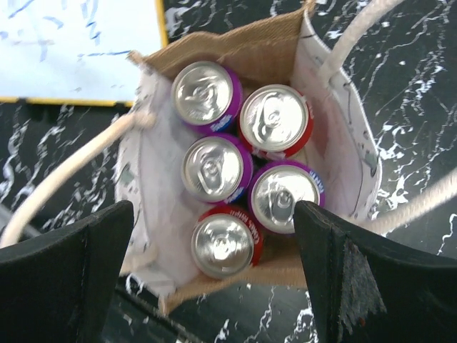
**Question:** Does the end effector have to travel left to line up with the bag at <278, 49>?
**Answer:** no

**Question:** Is the gripper lined up with the Coke can at <276, 121> to within 1.1 in?
**Answer:** no

**Question:** What is the lateral distance, with direction, from the gripper tips to the purple aluminium drink can at <207, 91> (inches)?
**Answer:** left: 0.3

**Question:** remaining TCP advance to the Coke can at <276, 121> (inches)? Just the number.
**Answer:** 3.8

**Question:** Robot, how far forward along the gripper's pointing direction is the bag from your fingertips (inches)? Just the number.
**Answer:** 5.4

**Question:** How far is it, along the gripper's heading, from the fingertips to the purple aluminium drink can at <207, 91> (inches)? Just the number.
**Answer:** 4.9

